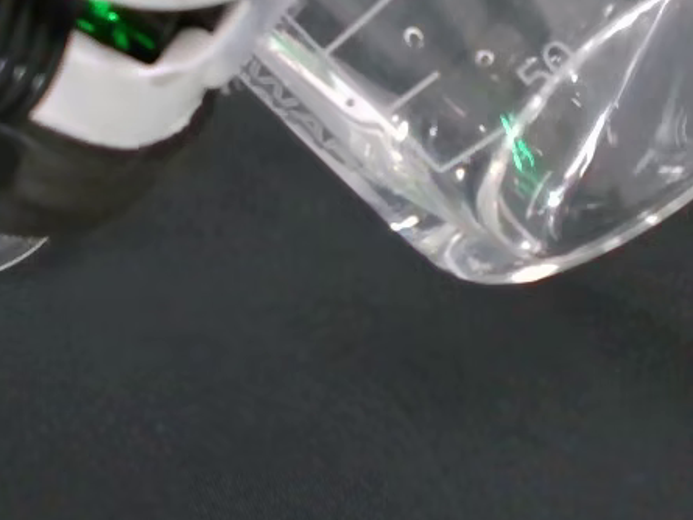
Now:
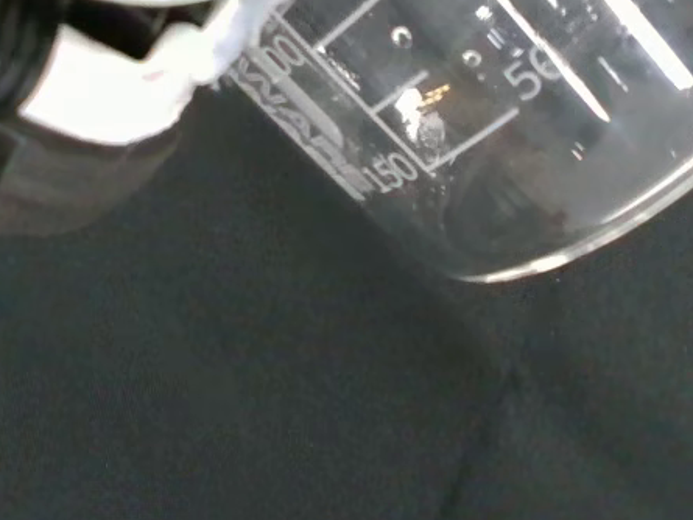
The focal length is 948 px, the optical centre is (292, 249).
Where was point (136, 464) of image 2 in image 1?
out of view
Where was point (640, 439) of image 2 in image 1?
out of view
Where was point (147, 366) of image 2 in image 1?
[327, 457]
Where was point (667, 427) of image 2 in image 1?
out of view
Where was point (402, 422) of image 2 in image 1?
[651, 468]
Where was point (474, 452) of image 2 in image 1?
out of view
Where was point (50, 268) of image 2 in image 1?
[204, 376]
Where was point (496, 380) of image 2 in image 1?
out of view
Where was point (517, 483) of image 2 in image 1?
out of view
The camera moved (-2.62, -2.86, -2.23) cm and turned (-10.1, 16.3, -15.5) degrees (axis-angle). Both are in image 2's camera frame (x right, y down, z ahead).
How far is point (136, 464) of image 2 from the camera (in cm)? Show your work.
Same point in image 1: out of view, so can't triangulate
Depth ≈ 23.8 cm
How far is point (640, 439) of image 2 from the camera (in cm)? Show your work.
Same point in image 1: out of view, so can't triangulate
Depth ≈ 33.9 cm
